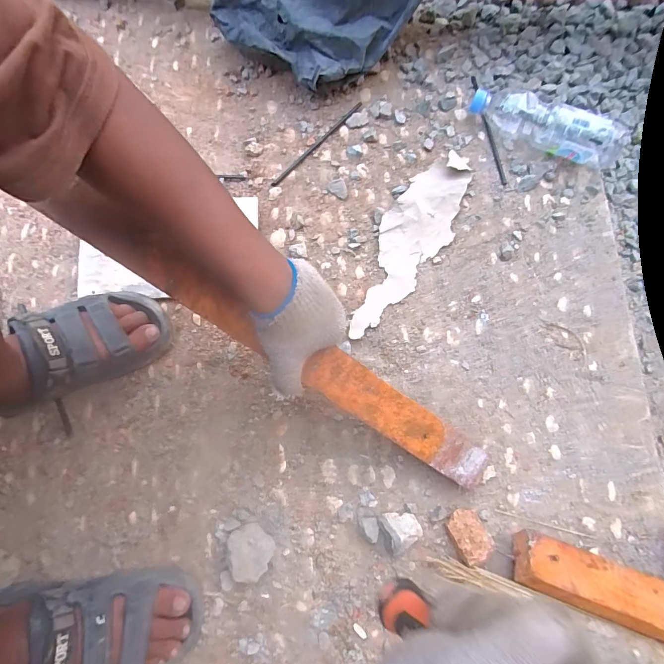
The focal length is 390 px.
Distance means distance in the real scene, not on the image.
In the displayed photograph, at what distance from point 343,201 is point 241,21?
31.3cm

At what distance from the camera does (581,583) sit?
0.460 m

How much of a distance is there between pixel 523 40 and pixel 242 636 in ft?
3.252

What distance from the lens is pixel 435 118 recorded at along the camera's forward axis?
0.648 metres

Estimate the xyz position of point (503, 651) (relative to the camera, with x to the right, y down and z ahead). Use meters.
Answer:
(0.080, 0.148, 0.180)

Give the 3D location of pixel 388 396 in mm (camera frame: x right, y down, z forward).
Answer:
(68, 77, 467)

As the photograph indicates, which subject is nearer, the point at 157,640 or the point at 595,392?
the point at 157,640

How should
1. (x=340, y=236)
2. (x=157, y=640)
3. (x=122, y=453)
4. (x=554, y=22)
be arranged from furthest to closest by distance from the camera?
(x=554, y=22)
(x=340, y=236)
(x=122, y=453)
(x=157, y=640)

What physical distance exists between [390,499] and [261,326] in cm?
31.4

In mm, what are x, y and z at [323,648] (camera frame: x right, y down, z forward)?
(-11, 391, 482)

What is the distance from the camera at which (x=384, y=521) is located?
507 millimetres

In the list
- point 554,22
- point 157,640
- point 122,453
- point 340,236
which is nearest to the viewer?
point 157,640

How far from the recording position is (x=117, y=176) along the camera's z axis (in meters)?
0.279

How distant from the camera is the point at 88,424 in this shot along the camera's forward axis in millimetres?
533

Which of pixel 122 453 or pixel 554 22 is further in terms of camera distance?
pixel 554 22

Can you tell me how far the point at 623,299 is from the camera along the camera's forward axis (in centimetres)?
59.8

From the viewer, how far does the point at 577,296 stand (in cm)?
59.0

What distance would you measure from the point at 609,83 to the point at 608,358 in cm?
48.0

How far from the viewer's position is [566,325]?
581 mm

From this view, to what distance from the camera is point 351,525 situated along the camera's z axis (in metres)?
0.520

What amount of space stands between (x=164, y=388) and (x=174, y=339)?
0.072 m

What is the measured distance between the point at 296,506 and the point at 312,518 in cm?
2.7
